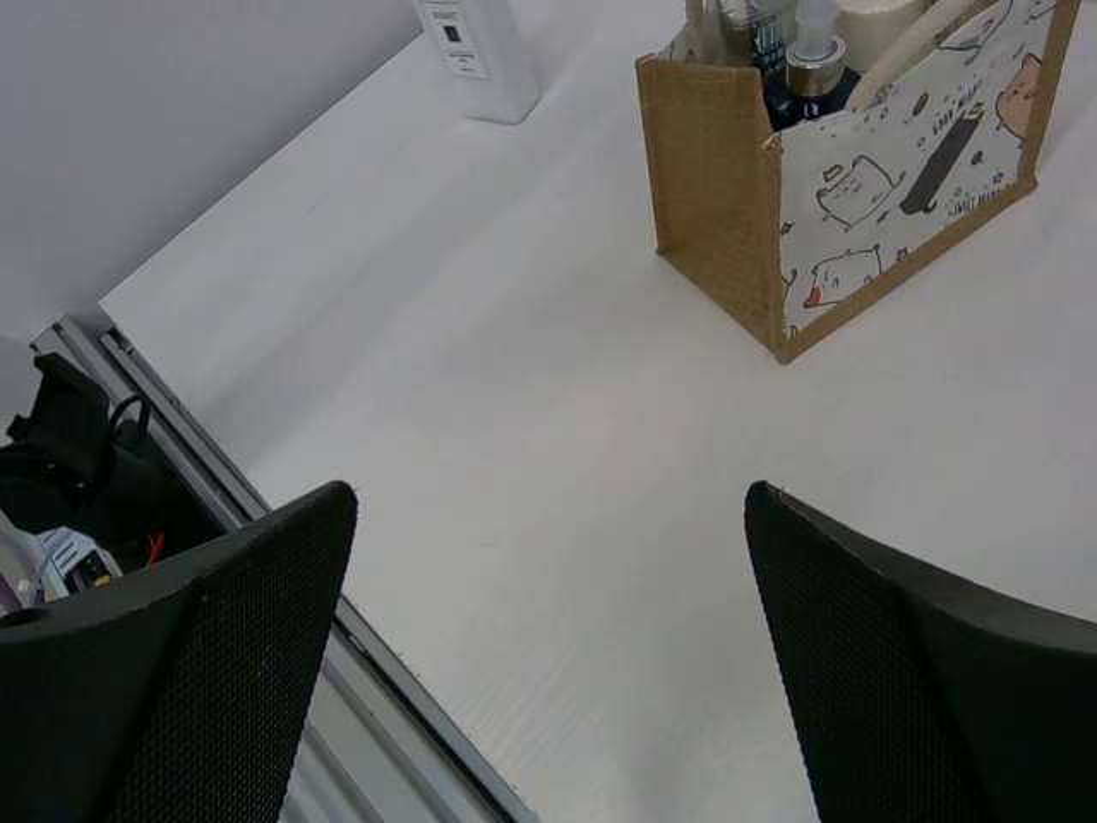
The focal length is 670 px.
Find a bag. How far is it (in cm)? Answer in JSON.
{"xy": [797, 223], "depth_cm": 35.4}
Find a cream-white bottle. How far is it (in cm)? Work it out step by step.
Pixel: (477, 35)
Endpoints: (448, 68), (522, 41)
Apparent size = sqrt((522 - 448)^2 + (68 - 41)^2) = 79 px
Physical size: about 7.2 cm
Distance = focal length * physical size / apparent size = 670 * 7.2 / 79 = 61.1 cm
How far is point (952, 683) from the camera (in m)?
0.071
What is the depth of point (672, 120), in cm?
38.3
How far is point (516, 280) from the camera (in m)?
0.527
